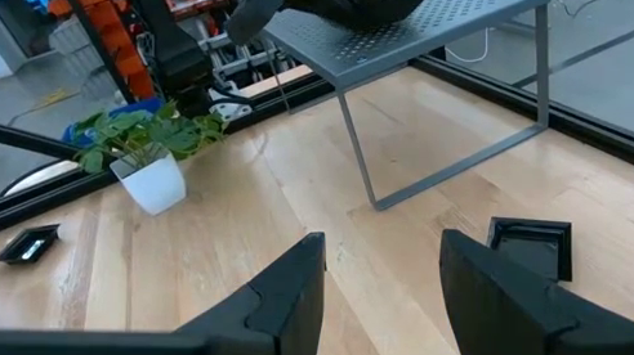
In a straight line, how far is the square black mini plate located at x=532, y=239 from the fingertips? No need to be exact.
roughly 0.28 meters
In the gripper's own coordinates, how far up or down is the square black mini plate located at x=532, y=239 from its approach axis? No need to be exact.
down 0.11 meters
